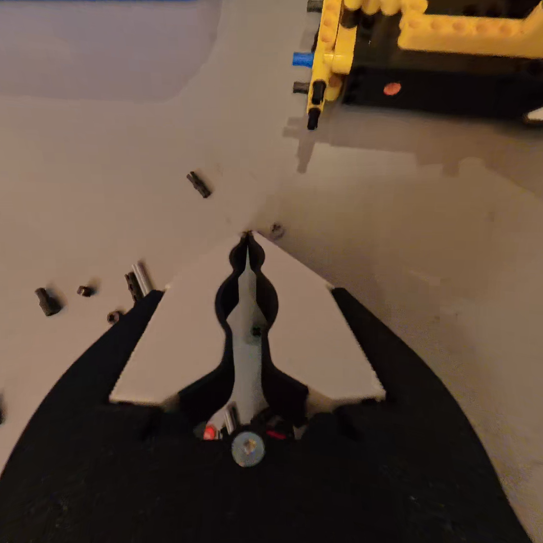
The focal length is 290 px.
If I drew a straight line from the point at (250,286) to the point at (449,105), how long would it be, in millimetres? Digits only.
=> 127
Depth-wise, how much farther is the point at (449,105) than the point at (459,31), in millimetres? Digits only.
=> 26
is the point at (250,286) nearer to camera compared to the point at (169,309)
Yes or no?
=> no
So how far away from us is the point at (398,12) in this picture, in millimetres? Digits only.
=> 124
